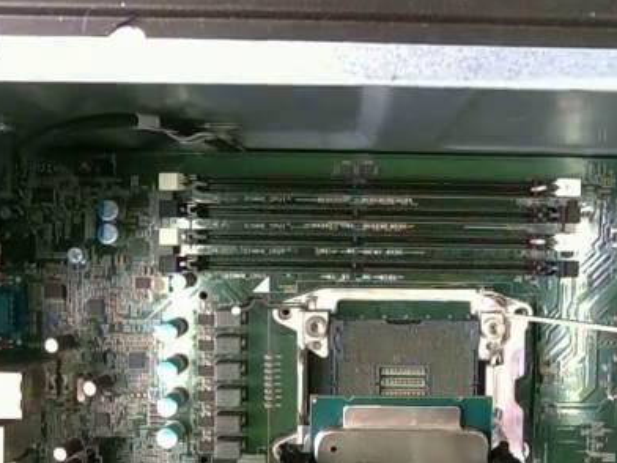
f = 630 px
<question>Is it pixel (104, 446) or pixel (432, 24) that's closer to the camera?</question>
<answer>Pixel (432, 24).</answer>
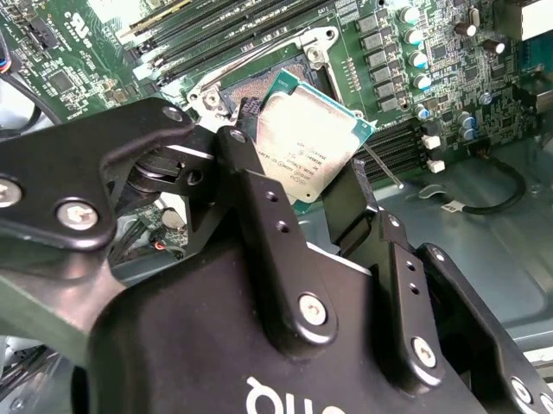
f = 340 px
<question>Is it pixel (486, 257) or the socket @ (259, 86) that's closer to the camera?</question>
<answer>Pixel (486, 257).</answer>
